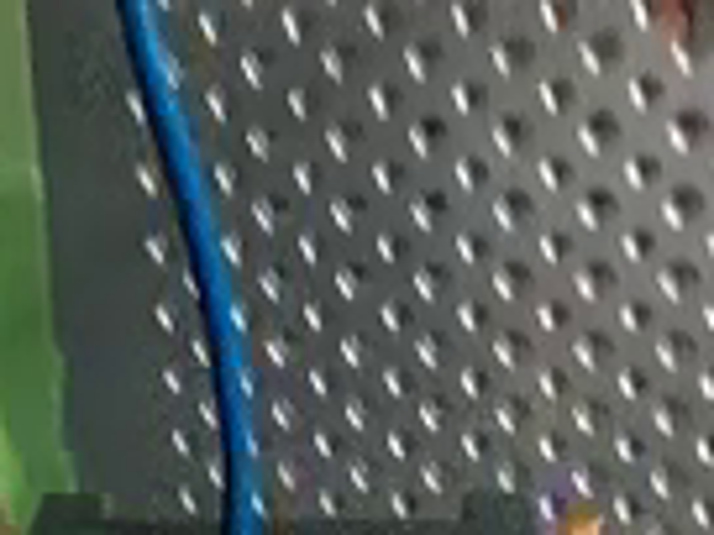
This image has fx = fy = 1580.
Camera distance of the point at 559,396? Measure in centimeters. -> 41.3 cm
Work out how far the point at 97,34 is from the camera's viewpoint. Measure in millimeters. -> 383 mm
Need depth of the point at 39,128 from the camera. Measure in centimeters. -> 39.6 cm
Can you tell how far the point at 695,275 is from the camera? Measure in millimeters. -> 398 mm
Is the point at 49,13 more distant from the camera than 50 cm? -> No
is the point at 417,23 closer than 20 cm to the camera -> No
